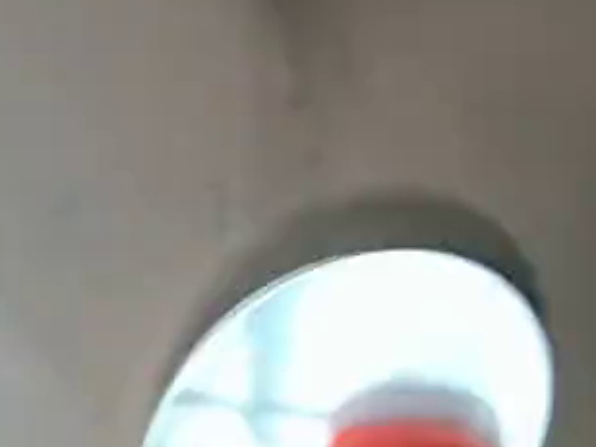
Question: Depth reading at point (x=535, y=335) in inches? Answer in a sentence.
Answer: In camera coordinates, point (x=535, y=335) has a depth of 12.5 inches.

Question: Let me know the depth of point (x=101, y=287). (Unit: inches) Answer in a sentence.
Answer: The image puts point (x=101, y=287) at a depth of 10.2 inches.

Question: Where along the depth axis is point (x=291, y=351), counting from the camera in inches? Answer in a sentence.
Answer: The distance between the lens and point (x=291, y=351) is 11.4 inches.

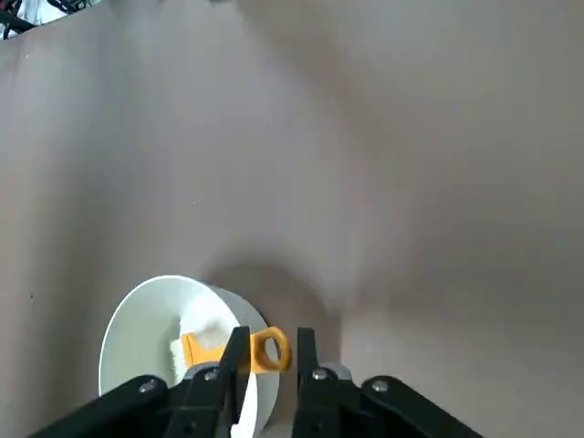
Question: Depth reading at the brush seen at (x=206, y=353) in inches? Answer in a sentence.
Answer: In camera coordinates, the brush seen at (x=206, y=353) has a depth of 8.5 inches.

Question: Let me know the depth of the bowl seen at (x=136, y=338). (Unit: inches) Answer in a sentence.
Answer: The image puts the bowl seen at (x=136, y=338) at a depth of 9.0 inches.

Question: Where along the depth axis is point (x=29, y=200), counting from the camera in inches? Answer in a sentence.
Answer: The distance between the lens and point (x=29, y=200) is 14.5 inches.

